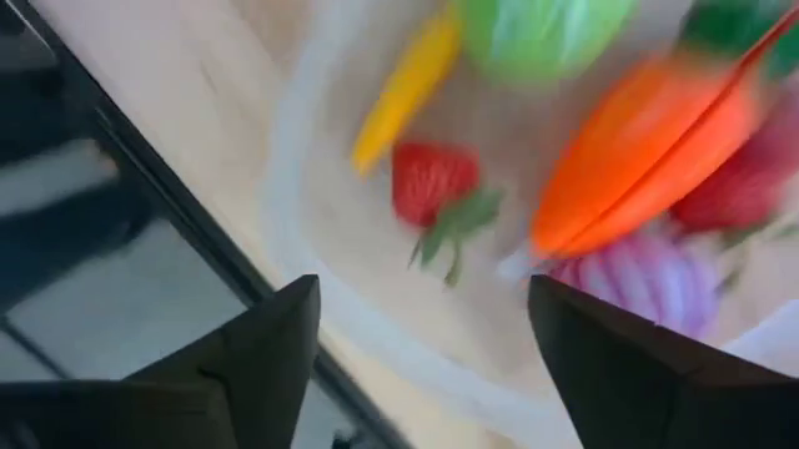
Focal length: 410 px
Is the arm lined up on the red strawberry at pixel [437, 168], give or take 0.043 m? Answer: yes
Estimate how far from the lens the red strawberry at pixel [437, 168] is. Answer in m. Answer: Approximately 0.14 m.
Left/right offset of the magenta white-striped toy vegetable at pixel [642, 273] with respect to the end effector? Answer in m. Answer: About 0.07 m to the right.
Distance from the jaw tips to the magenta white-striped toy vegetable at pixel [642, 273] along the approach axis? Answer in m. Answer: Approx. 0.03 m.
